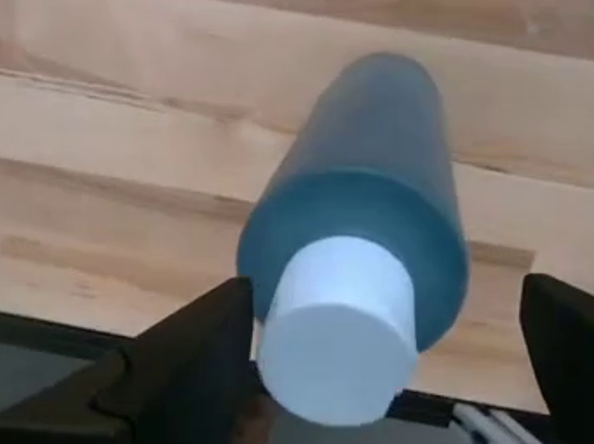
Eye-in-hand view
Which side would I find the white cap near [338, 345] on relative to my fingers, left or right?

left

